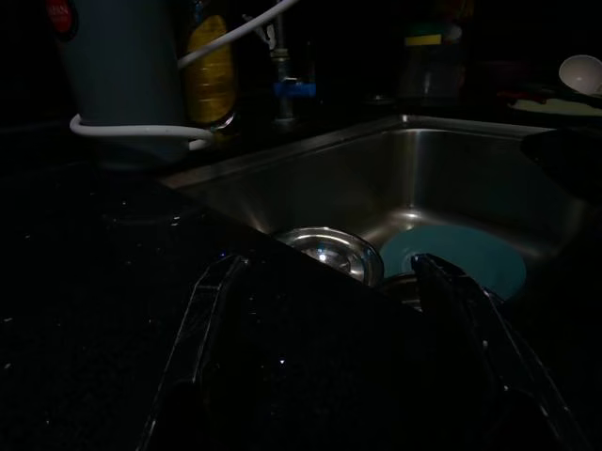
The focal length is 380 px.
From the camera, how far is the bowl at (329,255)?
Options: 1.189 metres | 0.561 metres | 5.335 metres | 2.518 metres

0.561 metres

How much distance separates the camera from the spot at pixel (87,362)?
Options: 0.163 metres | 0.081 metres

0.163 metres

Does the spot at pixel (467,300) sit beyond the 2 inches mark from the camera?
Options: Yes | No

Yes

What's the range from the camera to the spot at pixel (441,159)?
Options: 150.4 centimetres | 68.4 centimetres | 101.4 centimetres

68.4 centimetres

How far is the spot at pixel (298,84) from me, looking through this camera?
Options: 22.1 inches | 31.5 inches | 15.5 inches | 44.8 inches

22.1 inches

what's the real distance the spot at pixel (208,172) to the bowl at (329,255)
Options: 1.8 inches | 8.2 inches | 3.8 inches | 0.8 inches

8.2 inches

